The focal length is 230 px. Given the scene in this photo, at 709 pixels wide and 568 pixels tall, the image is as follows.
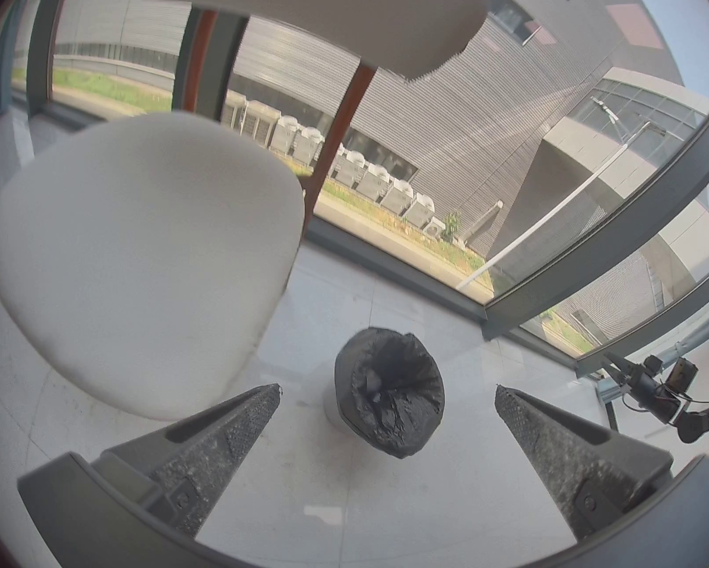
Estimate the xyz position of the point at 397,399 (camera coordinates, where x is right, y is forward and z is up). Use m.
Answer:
(0.085, 0.441, -0.240)

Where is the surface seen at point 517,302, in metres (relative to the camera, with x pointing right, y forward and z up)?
(0.771, 0.928, -0.093)

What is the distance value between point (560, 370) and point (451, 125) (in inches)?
75.97

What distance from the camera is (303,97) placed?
556mm

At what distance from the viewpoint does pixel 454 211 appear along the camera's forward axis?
2.485 ft

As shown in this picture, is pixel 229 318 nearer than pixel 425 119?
Yes

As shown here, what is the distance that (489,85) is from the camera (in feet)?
1.42

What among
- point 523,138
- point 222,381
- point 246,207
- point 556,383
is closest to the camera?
point 222,381

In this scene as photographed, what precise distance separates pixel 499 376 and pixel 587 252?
0.70m

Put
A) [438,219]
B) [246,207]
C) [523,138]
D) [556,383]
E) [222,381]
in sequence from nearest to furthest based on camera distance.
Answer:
[222,381], [246,207], [523,138], [438,219], [556,383]

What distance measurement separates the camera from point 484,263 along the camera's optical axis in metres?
0.90

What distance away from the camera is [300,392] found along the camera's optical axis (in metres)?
0.57

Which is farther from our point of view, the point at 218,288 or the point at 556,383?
the point at 556,383

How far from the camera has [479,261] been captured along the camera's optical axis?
899 mm

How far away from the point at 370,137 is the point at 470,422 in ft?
3.49

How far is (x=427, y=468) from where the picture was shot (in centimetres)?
57.1

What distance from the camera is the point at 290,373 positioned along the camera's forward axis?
0.58 m

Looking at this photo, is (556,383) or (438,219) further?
(556,383)

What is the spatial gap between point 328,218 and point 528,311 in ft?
3.16

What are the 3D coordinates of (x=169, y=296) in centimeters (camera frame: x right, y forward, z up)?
(-14.4, 15.3, -1.0)

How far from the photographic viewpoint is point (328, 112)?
58.3 centimetres

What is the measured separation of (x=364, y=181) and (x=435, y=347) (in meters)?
0.68

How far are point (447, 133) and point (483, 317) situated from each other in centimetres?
88.0
